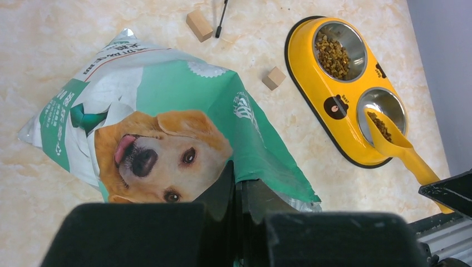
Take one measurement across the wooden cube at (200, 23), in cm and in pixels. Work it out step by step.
Physical size ~ 3.4 cm
Edges: (192, 30), (206, 20)
Apparent size = sqrt((206 - 192)**2 + (30 - 20)**2) = 17 px
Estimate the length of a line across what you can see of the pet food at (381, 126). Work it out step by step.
Physical size ~ 6.9 cm
Edges: (371, 112), (392, 141)
Apparent size = sqrt((392 - 371)**2 + (141 - 112)**2) = 36 px
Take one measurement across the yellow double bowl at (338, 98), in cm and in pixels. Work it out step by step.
Physical size ~ 18.7 cm
Edges: (313, 111), (381, 67)
Apparent size = sqrt((381 - 313)**2 + (111 - 67)**2) = 81 px
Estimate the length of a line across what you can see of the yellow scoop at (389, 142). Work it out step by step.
Physical size ~ 17.0 cm
Edges: (364, 111), (425, 184)
Apparent size = sqrt((425 - 364)**2 + (184 - 111)**2) = 95 px
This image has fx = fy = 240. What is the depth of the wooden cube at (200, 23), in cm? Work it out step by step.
Distance = focal length * physical size / apparent size = 240 * 3.4 / 17 = 48.0 cm
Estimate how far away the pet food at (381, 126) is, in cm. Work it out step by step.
Distance = focal length * physical size / apparent size = 240 * 6.9 / 36 = 46.0 cm
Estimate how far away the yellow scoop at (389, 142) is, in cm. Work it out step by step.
Distance = focal length * physical size / apparent size = 240 * 17.0 / 95 = 42.9 cm
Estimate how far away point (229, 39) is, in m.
0.487
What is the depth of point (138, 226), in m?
0.032
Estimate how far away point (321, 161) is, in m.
0.511
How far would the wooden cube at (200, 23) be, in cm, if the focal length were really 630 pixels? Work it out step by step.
Distance = focal length * physical size / apparent size = 630 * 3.4 / 17 = 126.0 cm
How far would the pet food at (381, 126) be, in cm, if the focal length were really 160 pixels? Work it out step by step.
Distance = focal length * physical size / apparent size = 160 * 6.9 / 36 = 30.7 cm
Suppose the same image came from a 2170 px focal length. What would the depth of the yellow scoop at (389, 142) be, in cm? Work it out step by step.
Distance = focal length * physical size / apparent size = 2170 * 17.0 / 95 = 388.3 cm
